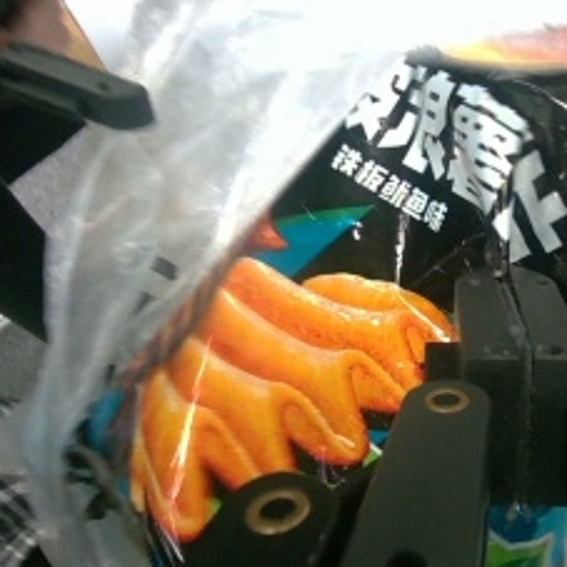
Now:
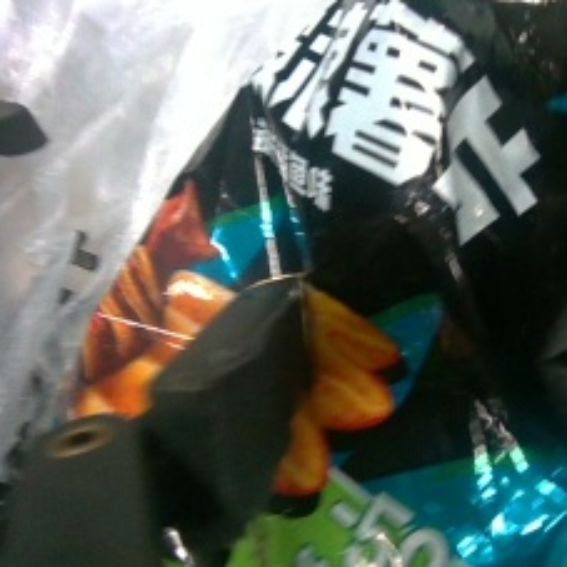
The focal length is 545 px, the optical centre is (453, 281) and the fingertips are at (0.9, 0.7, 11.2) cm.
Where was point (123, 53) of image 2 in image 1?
[221, 89]
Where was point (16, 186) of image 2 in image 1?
[118, 192]
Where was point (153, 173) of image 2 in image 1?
[241, 196]
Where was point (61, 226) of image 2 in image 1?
[148, 231]
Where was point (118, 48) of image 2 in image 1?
[217, 83]
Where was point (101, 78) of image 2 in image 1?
[197, 106]
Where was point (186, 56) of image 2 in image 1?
[276, 99]
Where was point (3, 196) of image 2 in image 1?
[108, 199]
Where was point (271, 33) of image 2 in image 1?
[349, 89]
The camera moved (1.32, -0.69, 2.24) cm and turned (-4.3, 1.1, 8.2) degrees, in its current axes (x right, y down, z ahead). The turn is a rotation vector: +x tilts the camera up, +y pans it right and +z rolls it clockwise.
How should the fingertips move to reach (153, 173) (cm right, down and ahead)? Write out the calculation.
In image 1: (241, 196)
Lens distortion: small
Without the rotation = (241, 196) rotated by (4.3, -1.1, -8.2) degrees = (213, 186)
Parallax in x = 213 - 153 = 60 px
Pixels from centre = 213 - 453 = -240 px
Depth = (focal length * move right - pixels from centre * move ahead) / parallax = (545 * 1.32 - (-240) * 2.24) / 60 = (719.4 - (-537.6)) / 60 = 1257 / 60 = 20.9 cm
Right of the camera = (x - centre x) * depth / focal length = (153 - 453) * 20.9 / 545 = -11.5 cm
Down from the camera = (y - centre y) * depth / focal length = (173 - 281) * 20.9 / 545 = -4.1 cm
Offset = (right, down, depth) - fingertips = (-11.5, -4.1, 20.9) - (0.9, 0.7, 11.2) = (-12.4, -4.8, 9.7) cm
Between the fingers? no
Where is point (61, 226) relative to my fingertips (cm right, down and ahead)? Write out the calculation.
In image 1: (148, 231)
Lens distortion: small
Without the rotation = (148, 231) rotated by (4.3, -1.1, -8.2) degrees = (125, 235)
Parallax in x = 125 - 61 = 64 px
Pixels from centre = 125 - 453 = -328 px
Depth = (focal length * move right - pixels from centre * move ahead) / parallax = (545 * 1.32 - (-328) * 2.24) / 64 = (719.4 - (-734.72)) / 64 = 1454.12 / 64 = 22.7 cm
Right of the camera: about -16.5 cm
Down from the camera: about -2.3 cm
Offset = (right, down, depth) - fingertips = (-16.5, -2.3, 22.7) - (0.9, 0.7, 11.2) = (-17.4, -3.0, 11.5) cm
Between the fingers? no
